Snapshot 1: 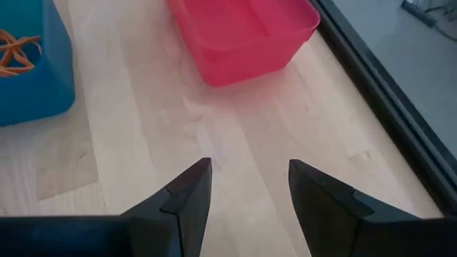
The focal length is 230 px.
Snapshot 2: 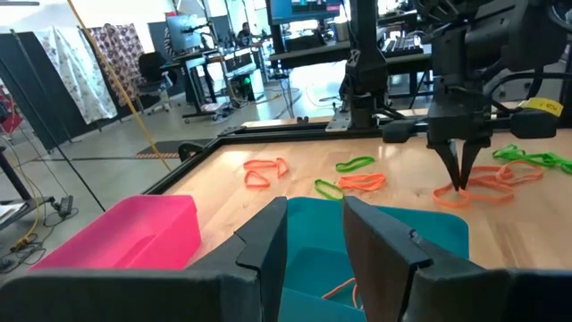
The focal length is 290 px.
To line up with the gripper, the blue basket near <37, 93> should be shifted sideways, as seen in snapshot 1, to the right.
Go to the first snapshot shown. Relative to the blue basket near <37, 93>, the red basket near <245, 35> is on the right in the image.
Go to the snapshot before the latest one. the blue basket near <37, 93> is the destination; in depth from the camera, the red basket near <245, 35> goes closer
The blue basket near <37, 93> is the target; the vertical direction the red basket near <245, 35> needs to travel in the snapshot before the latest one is down.
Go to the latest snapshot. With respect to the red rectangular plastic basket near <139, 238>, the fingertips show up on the right side of the frame.
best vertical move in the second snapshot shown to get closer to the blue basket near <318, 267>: down
